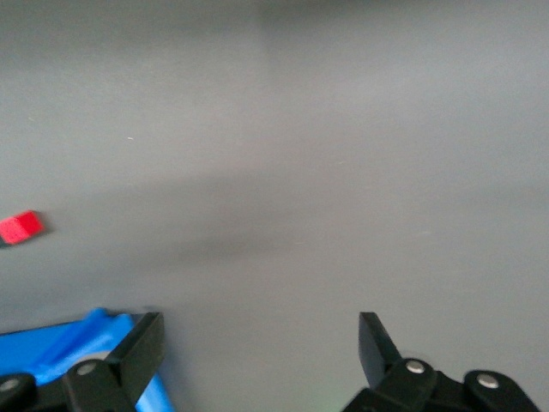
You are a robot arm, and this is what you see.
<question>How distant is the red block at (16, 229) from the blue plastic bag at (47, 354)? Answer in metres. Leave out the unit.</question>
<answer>0.194</answer>
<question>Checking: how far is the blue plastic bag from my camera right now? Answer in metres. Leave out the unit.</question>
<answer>0.493</answer>
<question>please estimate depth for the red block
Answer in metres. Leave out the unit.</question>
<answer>0.503</answer>
